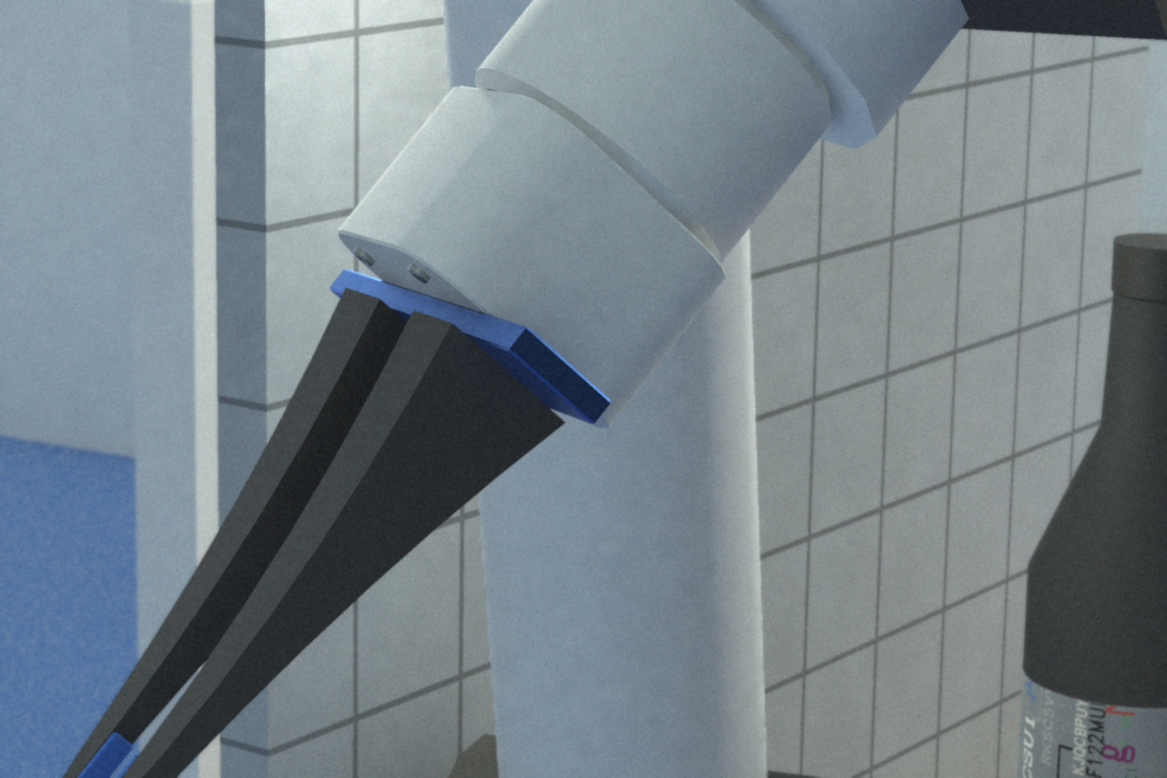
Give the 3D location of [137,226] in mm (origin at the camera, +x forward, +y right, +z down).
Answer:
(2302, -314, -114)

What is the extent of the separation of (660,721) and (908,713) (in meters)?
0.403

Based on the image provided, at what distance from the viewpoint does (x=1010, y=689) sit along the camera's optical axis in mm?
1429

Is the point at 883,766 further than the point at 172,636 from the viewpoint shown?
Yes

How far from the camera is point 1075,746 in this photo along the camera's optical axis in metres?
1.100

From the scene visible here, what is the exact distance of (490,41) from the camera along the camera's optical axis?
2.920ft

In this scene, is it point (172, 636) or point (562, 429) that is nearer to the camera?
point (172, 636)

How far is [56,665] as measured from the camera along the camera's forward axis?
4.443 metres

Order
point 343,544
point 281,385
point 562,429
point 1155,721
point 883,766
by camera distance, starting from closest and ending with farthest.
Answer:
point 343,544
point 562,429
point 281,385
point 1155,721
point 883,766

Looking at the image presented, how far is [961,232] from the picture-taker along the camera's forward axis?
1.331 meters

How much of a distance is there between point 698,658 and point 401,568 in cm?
13.1

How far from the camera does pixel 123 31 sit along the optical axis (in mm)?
5394

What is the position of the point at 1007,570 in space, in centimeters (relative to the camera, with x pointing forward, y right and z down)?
(141.0, 18.3, 7.8)

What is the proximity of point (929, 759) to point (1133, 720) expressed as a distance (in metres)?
0.292

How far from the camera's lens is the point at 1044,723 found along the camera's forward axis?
1.109 m

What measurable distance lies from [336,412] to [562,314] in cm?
5.8

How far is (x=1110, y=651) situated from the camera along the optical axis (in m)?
1.087

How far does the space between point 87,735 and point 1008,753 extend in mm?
2863

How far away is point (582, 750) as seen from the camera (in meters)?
0.976

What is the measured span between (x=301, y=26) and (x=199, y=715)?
0.378 m

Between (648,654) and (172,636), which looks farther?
(648,654)

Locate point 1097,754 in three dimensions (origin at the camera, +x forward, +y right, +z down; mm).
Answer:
(1096, 172, 123)

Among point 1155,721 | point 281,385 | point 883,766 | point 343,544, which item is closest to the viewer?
point 343,544
